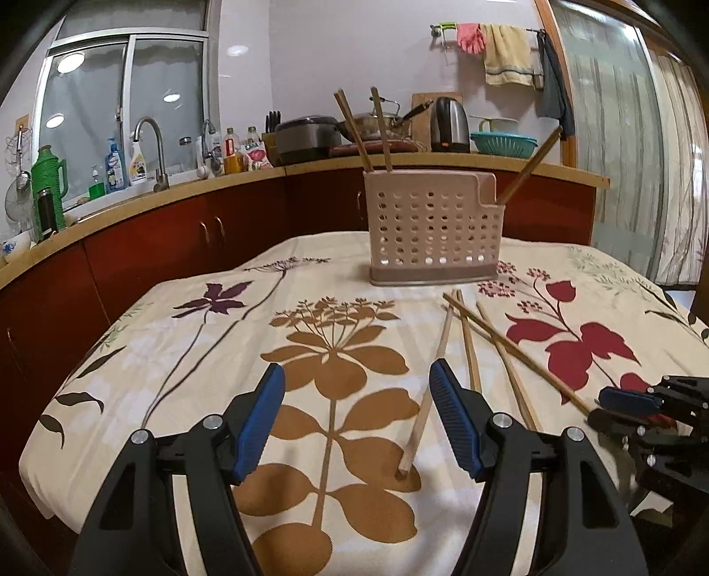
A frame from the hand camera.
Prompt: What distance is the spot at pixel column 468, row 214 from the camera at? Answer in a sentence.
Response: The spot at pixel column 468, row 214 lies at roughly 12.0 inches from the camera.

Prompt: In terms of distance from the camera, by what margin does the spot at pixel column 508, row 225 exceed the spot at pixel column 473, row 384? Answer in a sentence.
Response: From the camera, the spot at pixel column 508, row 225 is more distant than the spot at pixel column 473, row 384 by 19.8 inches.

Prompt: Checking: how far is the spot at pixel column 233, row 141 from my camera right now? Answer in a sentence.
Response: The estimated depth of the spot at pixel column 233, row 141 from the camera is 42.6 inches.

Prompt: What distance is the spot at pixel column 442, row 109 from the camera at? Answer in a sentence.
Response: The photo places the spot at pixel column 442, row 109 at a depth of 28.3 inches.

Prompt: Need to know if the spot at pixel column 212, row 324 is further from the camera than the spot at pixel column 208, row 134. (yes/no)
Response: no

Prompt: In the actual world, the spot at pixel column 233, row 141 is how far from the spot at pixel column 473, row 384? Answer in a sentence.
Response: The distance from the spot at pixel column 233, row 141 to the spot at pixel column 473, row 384 is 55.6 inches.

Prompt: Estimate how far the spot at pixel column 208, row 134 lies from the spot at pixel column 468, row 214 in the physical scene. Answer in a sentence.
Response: The 3D distance between the spot at pixel column 468, row 214 and the spot at pixel column 208, row 134 comes to 53.1 inches.

